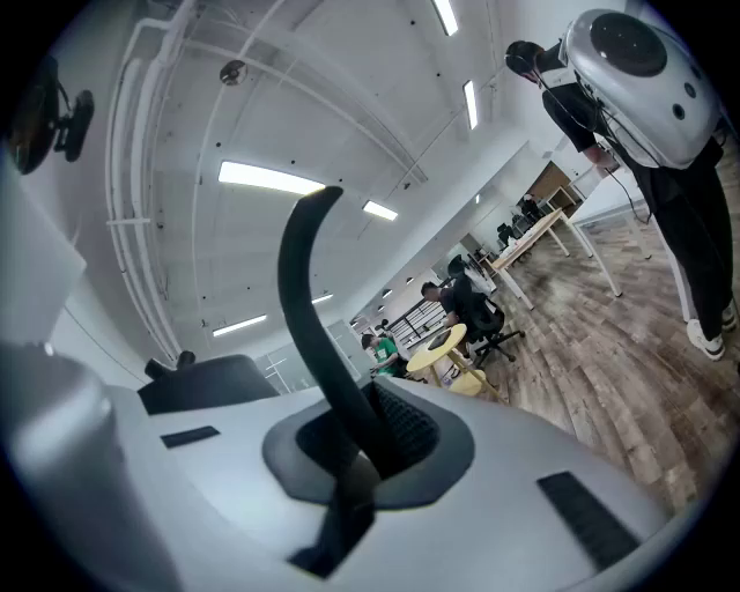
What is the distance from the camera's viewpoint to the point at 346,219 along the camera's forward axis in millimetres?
4099

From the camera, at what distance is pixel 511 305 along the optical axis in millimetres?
2501

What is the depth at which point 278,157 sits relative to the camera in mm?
1964

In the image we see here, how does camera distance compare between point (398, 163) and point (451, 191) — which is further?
point (451, 191)

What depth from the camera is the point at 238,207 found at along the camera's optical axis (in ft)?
7.491

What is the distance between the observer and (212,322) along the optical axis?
11.899 ft

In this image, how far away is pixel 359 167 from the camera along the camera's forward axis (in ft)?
9.577

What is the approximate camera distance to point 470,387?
120.9 centimetres

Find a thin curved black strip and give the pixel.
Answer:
(309, 304)

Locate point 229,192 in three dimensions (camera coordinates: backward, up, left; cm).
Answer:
(-199.2, 150.6, 212.5)

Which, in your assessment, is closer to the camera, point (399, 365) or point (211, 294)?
point (399, 365)

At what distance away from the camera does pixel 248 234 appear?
9.176ft

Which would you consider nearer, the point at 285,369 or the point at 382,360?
the point at 382,360

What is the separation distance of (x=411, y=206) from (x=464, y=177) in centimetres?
162.7

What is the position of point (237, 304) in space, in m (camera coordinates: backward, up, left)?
(-3.914, -0.324, 3.467)

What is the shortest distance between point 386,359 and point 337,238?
3383 millimetres

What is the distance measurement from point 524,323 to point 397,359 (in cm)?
184.0

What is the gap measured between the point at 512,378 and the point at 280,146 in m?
3.832
